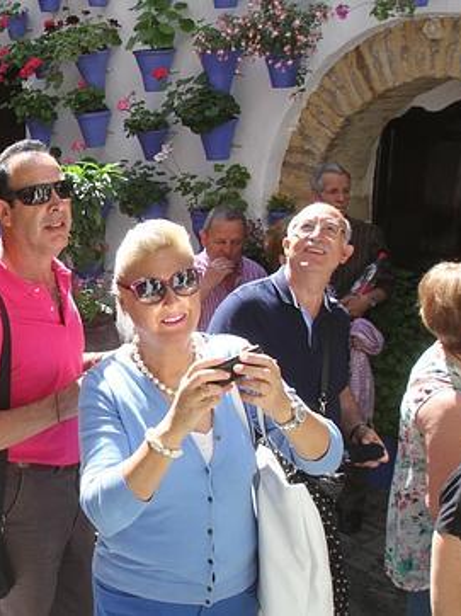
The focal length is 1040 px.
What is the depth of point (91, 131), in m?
7.34
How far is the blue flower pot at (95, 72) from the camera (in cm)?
728.5
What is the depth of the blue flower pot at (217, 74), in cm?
634.4
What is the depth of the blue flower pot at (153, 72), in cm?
676.6
